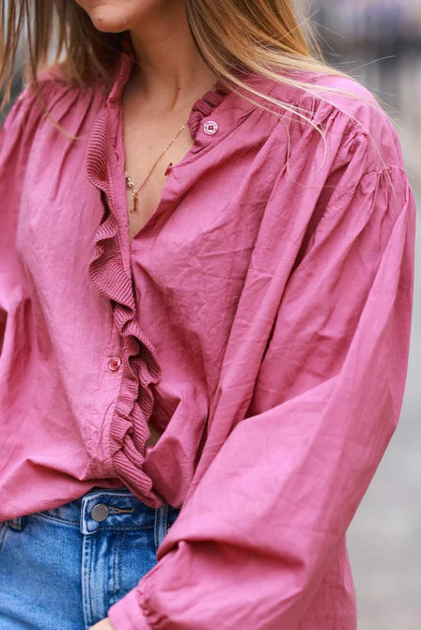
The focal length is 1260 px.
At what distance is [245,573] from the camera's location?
4.44ft

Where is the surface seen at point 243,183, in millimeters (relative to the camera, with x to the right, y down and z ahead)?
(41, -162, 1544)

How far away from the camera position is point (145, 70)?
179 cm

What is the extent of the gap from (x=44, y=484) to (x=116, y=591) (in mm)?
168

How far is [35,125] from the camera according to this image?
1.91 meters

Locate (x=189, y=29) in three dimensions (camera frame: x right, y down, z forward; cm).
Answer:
(-3, -39, 171)

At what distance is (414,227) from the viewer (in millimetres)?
1542

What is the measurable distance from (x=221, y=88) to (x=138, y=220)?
0.21 metres

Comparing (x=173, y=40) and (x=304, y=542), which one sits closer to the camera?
(x=304, y=542)

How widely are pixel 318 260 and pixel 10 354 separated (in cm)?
51

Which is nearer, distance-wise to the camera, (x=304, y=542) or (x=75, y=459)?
(x=304, y=542)

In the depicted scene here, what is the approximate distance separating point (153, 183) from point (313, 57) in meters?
0.29

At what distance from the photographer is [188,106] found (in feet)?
5.64

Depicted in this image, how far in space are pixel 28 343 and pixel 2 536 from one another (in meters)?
0.27

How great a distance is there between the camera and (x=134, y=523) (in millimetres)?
1637

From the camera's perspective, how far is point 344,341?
1461mm

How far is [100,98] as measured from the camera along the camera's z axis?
1.84m

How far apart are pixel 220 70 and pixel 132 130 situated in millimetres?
212

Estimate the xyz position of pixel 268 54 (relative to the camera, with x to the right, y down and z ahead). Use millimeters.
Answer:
(75, -339, 1627)

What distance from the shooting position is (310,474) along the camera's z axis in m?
1.39

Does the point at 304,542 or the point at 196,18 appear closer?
the point at 304,542
